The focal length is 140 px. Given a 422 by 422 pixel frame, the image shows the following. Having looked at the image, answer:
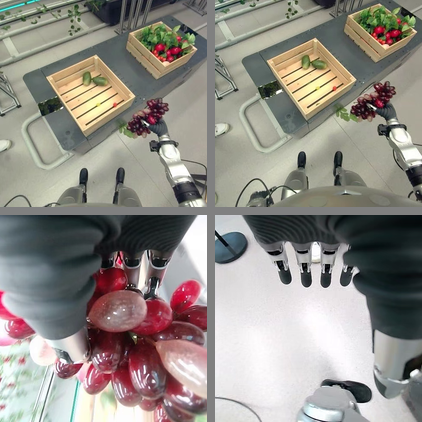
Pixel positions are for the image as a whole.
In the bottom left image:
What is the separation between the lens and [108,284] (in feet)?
0.331

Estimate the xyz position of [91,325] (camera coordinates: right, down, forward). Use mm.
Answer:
(-8, 5, 92)

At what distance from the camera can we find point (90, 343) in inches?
3.48

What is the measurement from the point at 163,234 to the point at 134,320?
0.147 feet

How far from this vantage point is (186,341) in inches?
3.07

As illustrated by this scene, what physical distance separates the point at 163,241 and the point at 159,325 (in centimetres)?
4.6

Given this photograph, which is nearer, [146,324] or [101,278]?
[146,324]

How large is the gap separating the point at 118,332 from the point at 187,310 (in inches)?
2.54

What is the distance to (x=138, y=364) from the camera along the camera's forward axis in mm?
78

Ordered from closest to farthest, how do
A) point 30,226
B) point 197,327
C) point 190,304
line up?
point 30,226 → point 197,327 → point 190,304

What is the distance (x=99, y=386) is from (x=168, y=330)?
68mm

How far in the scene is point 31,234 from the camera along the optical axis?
36mm

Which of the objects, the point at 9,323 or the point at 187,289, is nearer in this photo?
the point at 9,323

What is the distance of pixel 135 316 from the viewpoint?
0.074 m

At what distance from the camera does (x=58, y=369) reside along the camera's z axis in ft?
0.337

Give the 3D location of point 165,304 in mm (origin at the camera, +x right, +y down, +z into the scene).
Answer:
(39, -9, 85)

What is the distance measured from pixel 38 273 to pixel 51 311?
0.047ft

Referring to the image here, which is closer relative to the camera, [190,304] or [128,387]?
[128,387]

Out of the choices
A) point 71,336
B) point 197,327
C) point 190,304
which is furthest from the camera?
point 190,304

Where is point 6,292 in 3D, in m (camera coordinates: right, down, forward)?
(-0.033, -0.009, 0.049)

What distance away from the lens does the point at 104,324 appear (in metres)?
0.078

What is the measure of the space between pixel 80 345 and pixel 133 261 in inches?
3.63

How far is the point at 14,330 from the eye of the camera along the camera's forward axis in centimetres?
9.7
